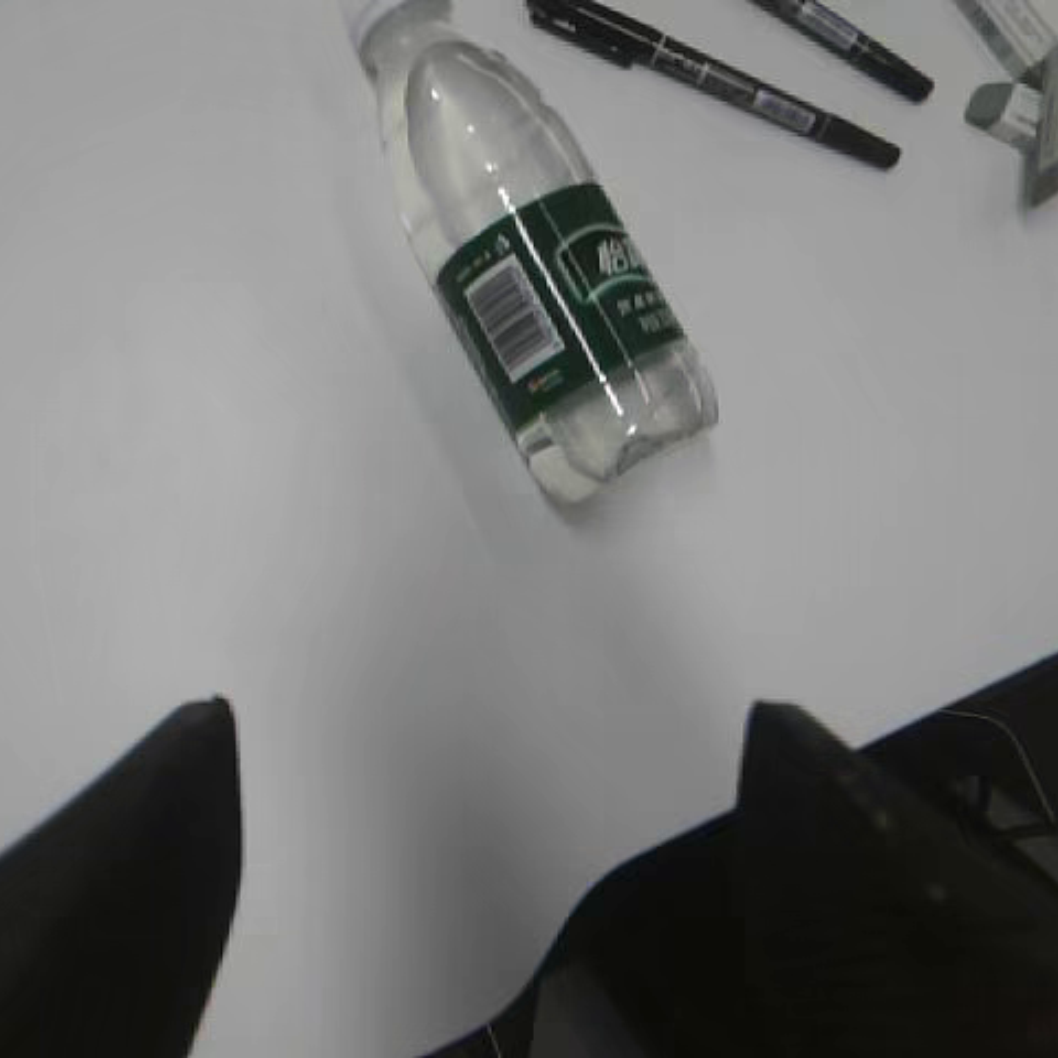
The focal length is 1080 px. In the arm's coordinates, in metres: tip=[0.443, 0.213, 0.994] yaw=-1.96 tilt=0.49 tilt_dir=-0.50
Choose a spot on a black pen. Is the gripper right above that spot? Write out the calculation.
Black pen: pixel (754, 98)
Spot straight below the gripper: (429, 688)
Offset right in the picture ~ 0.106 m
Offset up in the picture ~ 0.198 m
Picture right, in the arm's axes = (cos(yaw), sin(yaw)) = (cos(-1.96), sin(-1.96)) = (-0.379, -0.925)
Picture up, in the arm's axes = (-sin(yaw), cos(yaw)) = (0.925, -0.379)
Move = offset right * picture right + offset up * picture up = 0.106 * (-0.379, -0.925) + 0.198 * (0.925, -0.379) = (0.143, -0.173) m
Target = tip + move = (0.443, 0.213) + (0.143, -0.173) = (0.586, 0.040) m
Distance to move = sqrt(0.143**2 + (-0.173)**2) = 0.224 m
Lined up (within 0.02 m)? 0.224 >= 0.02, so no
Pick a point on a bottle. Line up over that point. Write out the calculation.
Bottle: pixel (587, 364)
Spot straight below the gripper: (429, 688)
Offset right in the picture ~ 0.041 m
Offset up in the picture ~ 0.092 m
Picture right, in the arm's axes = (cos(yaw), sin(yaw)) = (cos(-1.96), sin(-1.96)) = (-0.379, -0.925)
Picture up, in the arm's axes = (-sin(yaw), cos(yaw)) = (0.925, -0.379)
Move = offset right * picture right + offset up * picture up = 0.041 * (-0.379, -0.925) + 0.092 * (0.925, -0.379) = (0.070, -0.073) m
Target = tip + move = (0.443, 0.213) + (0.070, -0.073) = (0.513, 0.140) m
Distance to move = sqrt(0.070**2 + (-0.073)**2) = 0.101 m
Lined up already (within 0.02 m)? 0.101 >= 0.02, so no
